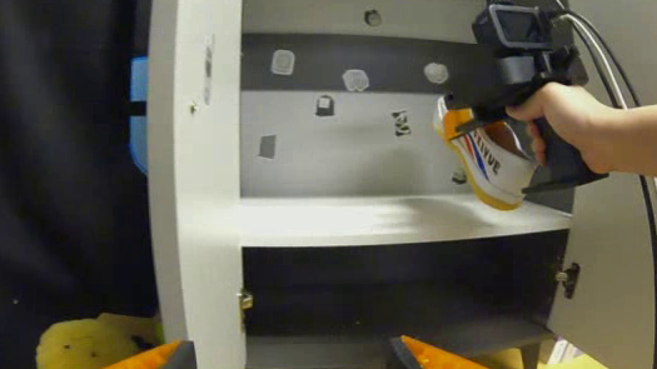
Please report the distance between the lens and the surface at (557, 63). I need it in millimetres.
321 millimetres
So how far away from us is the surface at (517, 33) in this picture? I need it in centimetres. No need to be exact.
33 centimetres
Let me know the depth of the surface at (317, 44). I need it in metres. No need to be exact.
0.70 metres
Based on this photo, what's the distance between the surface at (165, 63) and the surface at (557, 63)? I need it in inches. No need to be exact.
13 inches
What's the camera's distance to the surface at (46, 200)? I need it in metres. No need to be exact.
0.72 metres
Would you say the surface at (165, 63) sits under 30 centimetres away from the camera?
yes
